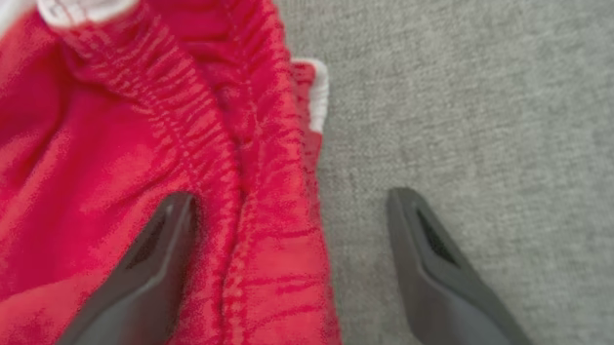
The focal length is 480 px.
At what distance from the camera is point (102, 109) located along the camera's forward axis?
0.111 meters

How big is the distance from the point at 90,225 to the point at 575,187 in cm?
10.1

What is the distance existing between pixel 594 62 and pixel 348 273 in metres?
0.062

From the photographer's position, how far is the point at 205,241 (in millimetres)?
97

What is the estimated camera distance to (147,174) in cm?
10.9

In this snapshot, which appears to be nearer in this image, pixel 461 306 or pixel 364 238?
pixel 461 306

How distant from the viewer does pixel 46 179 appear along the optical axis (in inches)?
4.32

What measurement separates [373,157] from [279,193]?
0.023 metres

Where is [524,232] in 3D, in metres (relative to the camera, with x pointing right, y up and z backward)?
(0.039, -0.011, -0.088)

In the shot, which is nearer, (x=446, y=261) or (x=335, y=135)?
(x=446, y=261)

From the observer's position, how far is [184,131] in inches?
4.18

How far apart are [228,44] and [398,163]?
0.044 metres

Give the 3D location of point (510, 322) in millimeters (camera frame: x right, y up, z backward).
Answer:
(31, -23, -75)

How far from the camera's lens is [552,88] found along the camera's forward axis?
95 mm

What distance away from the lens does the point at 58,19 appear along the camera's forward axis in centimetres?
8.7

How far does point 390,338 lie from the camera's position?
9.0 centimetres

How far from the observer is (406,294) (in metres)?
0.088

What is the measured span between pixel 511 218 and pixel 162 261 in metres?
0.064

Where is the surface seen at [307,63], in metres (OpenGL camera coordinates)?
(0.000, 0.026, -0.113)

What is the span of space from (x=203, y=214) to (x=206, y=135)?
17mm

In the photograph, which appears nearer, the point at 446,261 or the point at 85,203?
the point at 446,261
